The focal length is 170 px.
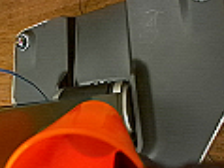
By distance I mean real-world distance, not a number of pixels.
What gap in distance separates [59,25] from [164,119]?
0.412 metres

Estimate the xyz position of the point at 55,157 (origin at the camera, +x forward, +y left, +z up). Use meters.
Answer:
(0.152, 0.051, -0.066)

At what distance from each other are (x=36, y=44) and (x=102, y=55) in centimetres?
23.3

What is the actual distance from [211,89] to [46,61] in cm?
45.3

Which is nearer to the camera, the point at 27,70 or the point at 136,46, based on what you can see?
the point at 136,46

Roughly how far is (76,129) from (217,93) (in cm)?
33.6

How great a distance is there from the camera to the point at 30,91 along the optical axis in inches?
21.13

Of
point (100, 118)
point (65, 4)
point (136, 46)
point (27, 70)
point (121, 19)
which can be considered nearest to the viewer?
point (100, 118)

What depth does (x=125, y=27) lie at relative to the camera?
48.4cm

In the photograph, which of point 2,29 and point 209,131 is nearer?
point 209,131

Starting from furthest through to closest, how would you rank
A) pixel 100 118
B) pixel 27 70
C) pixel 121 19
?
pixel 27 70
pixel 121 19
pixel 100 118

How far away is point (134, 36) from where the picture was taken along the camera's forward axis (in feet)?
1.408

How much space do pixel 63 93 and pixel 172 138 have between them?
257mm

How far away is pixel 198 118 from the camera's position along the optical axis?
0.354 metres

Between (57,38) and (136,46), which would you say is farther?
(57,38)

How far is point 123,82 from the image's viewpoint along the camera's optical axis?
0.362 metres

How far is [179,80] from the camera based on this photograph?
37.8 centimetres

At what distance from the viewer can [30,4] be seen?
827 mm

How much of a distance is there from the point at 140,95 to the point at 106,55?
167 millimetres

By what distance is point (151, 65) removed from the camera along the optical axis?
40.2cm

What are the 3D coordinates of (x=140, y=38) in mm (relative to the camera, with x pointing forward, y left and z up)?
(424, -69, 112)

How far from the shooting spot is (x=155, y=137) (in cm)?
37.1

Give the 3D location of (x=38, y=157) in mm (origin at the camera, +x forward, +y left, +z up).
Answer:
(129, 56, -56)
